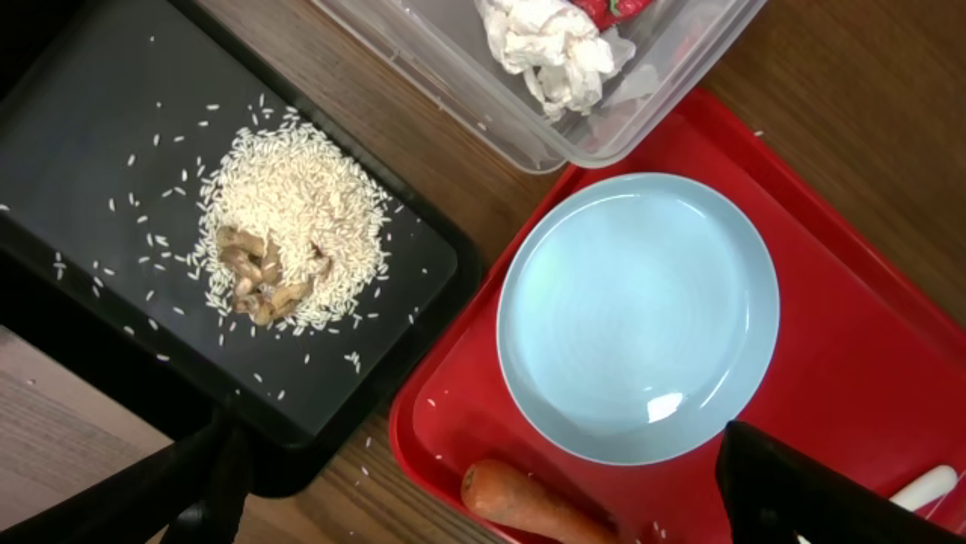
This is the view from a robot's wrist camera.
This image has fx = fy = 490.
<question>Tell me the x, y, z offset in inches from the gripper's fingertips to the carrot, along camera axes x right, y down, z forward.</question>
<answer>(0.5, 4.0, 7.8)</answer>
